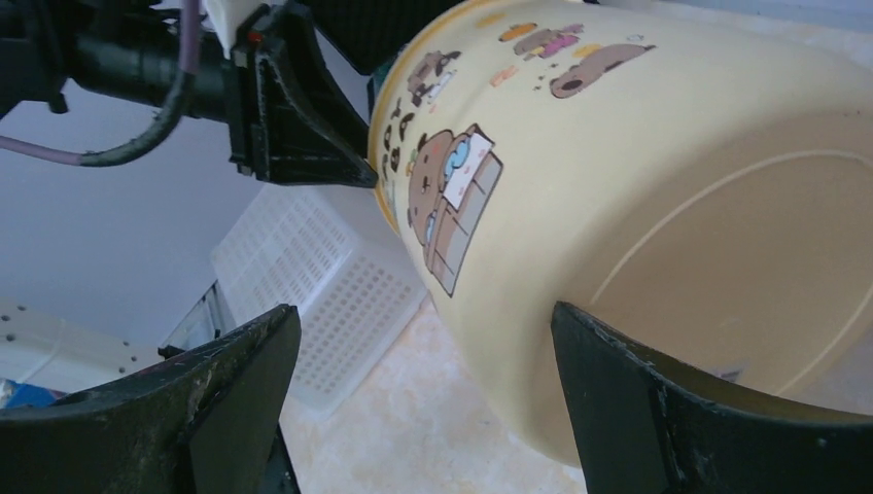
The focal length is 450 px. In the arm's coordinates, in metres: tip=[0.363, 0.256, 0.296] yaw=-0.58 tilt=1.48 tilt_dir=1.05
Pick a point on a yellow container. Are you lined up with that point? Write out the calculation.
Yellow container: pixel (623, 153)
Going straight down, the gripper lands at: (466, 338)
Offset right in the image ≈ 0.073 m
Offset up in the image ≈ 0.031 m
Image right, in the arm's axes = (cos(yaw), sin(yaw)) = (cos(-0.58), sin(-0.58)) = (0.836, -0.548)
Image up, in the arm's axes = (-sin(yaw), cos(yaw)) = (0.548, 0.836)
Move = offset right × image right + offset up × image up = 0.073 × (0.836, -0.548) + 0.031 × (0.548, 0.836) = (0.078, -0.014) m
Goal = tip + move = (0.363, 0.256) + (0.078, -0.014) = (0.441, 0.242) m
Distance to move = √(0.078² + (-0.014)²) = 0.079 m
Lined up (within 0.02 m)? 0.079 ≥ 0.02, so no
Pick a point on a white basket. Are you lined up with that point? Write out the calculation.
White basket: pixel (310, 254)
Going straight down, the gripper lands at: (466, 338)
Offset right in the image ≈ -0.286 m
Offset up in the image ≈ 0.223 m
Image right, in the arm's axes = (cos(yaw), sin(yaw)) = (cos(-0.58), sin(-0.58)) = (0.836, -0.548)
Image up, in the arm's axes = (-sin(yaw), cos(yaw)) = (0.548, 0.836)
Move = offset right × image right + offset up × image up = -0.286 × (0.836, -0.548) + 0.223 × (0.548, 0.836) = (-0.117, 0.343) m
Goal = tip + move = (0.363, 0.256) + (-0.117, 0.343) = (0.246, 0.599) m
Distance to move = √((-0.117)² + 0.343²) = 0.362 m
Lined up (within 0.02 m)? 0.362 ≥ 0.02, so no
